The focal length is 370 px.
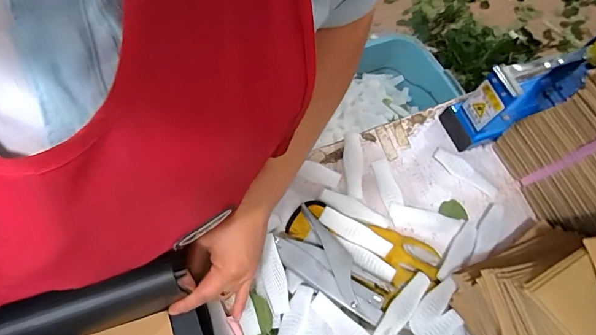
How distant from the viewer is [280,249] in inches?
16.76

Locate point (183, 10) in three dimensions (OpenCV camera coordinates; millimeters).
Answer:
(-46, -62, 146)

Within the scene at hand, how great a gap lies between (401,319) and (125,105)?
0.353 metres

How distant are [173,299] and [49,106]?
10.35 inches

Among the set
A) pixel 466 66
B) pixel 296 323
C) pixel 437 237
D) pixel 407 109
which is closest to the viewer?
pixel 296 323

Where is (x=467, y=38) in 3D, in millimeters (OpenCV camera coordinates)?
(785, -606, 1885)

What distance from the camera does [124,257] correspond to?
19.7cm

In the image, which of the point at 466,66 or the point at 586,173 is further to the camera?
the point at 466,66

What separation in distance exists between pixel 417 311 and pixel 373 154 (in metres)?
0.207

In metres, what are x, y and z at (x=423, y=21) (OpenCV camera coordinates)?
(0.572, -0.681, 1.847)

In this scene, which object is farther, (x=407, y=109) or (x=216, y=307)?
(x=407, y=109)

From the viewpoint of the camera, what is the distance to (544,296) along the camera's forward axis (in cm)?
32.0

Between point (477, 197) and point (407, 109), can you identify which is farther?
point (407, 109)

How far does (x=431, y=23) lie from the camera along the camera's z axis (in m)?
1.814

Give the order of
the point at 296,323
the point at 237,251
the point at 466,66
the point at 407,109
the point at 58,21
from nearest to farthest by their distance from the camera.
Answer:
the point at 58,21, the point at 237,251, the point at 296,323, the point at 407,109, the point at 466,66

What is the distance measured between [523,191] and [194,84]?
0.494 m

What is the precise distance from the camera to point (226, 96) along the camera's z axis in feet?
0.581

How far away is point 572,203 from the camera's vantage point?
451 millimetres

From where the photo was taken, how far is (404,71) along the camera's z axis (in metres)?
1.325

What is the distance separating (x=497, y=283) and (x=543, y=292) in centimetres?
4.2

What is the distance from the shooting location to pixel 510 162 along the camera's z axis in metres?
0.523

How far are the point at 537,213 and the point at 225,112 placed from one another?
47.3 cm

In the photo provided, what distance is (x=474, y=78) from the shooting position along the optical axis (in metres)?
1.643
